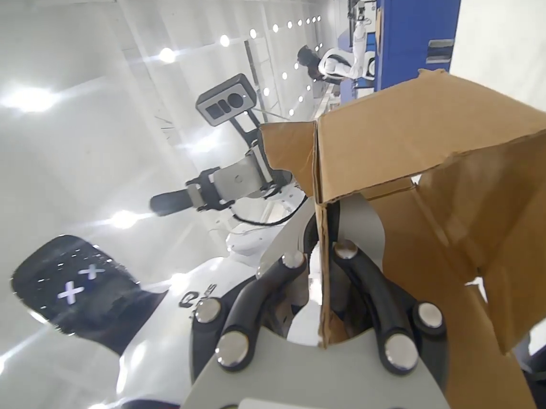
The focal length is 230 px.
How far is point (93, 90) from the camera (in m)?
2.86
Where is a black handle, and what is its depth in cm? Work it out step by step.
Pixel: (164, 204)
Edges: (150, 208), (189, 197)
Size in pixels = sqrt((189 - 150)**2 + (208 - 197)**2) = 41 px
Physical size ~ 3.8 cm
Distance from the camera = focal length * physical size / size in pixels = 230 * 3.8 / 41 = 21.3 cm
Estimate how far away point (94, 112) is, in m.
2.90
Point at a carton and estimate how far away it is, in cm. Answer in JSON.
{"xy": [510, 200], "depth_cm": 11.0}
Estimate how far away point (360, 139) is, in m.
0.11
